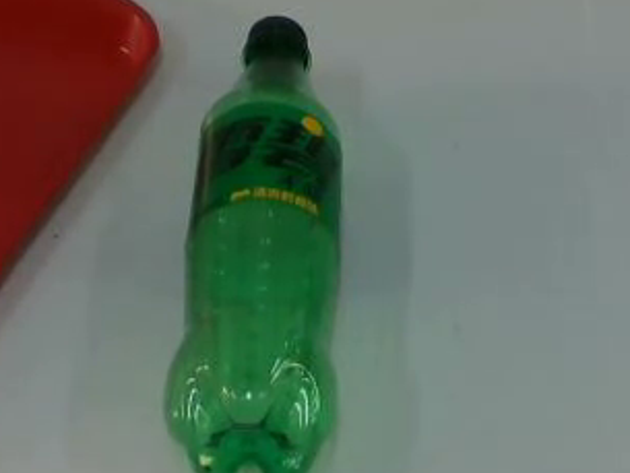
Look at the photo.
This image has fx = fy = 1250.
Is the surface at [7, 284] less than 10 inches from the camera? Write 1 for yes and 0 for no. 0
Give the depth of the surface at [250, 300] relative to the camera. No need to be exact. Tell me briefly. About 18 inches.
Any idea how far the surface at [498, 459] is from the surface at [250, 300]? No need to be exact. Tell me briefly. About 4 inches.
